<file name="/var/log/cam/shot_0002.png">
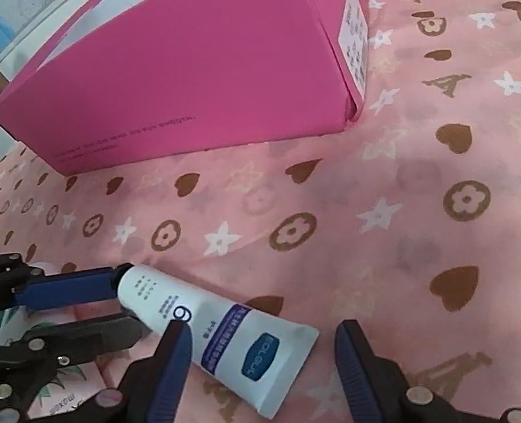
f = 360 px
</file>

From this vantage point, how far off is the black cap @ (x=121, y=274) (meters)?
0.175 m
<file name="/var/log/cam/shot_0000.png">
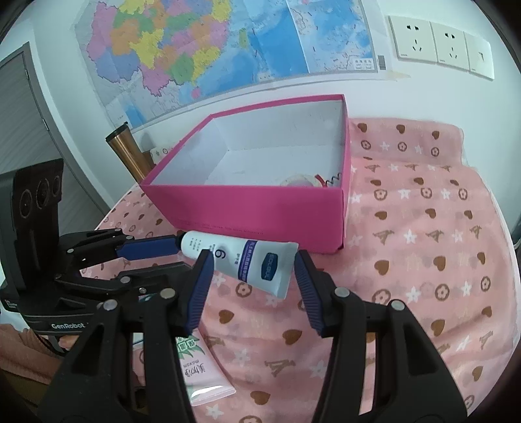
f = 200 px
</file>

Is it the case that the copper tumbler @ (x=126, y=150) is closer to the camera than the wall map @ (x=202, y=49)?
no
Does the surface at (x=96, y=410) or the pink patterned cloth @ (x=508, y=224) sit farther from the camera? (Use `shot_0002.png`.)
the pink patterned cloth @ (x=508, y=224)
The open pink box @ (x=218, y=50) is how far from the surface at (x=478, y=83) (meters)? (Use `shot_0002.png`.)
0.137 m
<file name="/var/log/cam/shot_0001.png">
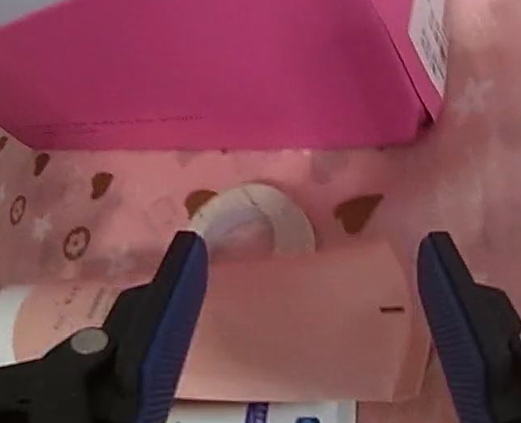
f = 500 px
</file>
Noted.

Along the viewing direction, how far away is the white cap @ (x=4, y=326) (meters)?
0.175 m
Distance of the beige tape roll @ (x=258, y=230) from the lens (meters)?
0.204 m
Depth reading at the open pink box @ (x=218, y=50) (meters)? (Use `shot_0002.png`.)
0.156 m
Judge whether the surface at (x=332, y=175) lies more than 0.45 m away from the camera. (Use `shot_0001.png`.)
no
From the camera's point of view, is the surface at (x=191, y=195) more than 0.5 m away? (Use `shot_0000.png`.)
no
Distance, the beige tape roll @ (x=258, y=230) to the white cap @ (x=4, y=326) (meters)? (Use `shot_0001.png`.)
0.111 m
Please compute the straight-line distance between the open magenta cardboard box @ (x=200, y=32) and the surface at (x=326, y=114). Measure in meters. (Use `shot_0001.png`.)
0.055 m
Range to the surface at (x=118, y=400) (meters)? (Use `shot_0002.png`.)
0.070 m
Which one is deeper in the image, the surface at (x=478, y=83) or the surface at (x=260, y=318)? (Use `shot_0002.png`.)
the surface at (x=478, y=83)
